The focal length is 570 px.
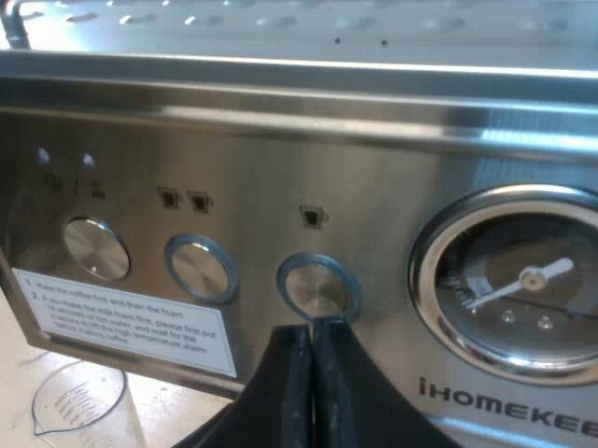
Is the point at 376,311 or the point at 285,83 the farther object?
the point at 376,311

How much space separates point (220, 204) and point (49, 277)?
68mm

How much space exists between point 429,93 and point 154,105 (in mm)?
54

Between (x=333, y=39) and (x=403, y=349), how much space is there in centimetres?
6.7

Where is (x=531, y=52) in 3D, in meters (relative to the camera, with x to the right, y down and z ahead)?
(0.036, -0.029, 0.093)

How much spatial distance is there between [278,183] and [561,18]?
0.196ft

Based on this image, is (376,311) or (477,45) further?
(376,311)

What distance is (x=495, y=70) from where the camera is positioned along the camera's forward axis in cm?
9.0

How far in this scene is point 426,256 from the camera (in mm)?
111

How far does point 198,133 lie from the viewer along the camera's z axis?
0.374 feet

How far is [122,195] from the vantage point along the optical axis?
13.1 centimetres

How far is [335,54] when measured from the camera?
0.102m

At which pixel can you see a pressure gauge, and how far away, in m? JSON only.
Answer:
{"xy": [523, 285], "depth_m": 0.111}

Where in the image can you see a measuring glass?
[79,407]

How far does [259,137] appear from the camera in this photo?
110 millimetres

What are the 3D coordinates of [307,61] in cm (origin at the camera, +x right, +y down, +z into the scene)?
(0.0, -3.1, 10.1)

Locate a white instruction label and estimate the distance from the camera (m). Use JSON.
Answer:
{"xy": [121, 322], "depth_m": 0.160}

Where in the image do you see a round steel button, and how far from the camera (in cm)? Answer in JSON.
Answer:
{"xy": [318, 285], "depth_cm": 12.5}

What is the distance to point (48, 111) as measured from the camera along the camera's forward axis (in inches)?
4.93

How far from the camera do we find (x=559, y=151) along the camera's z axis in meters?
0.091

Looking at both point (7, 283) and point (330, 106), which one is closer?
point (330, 106)
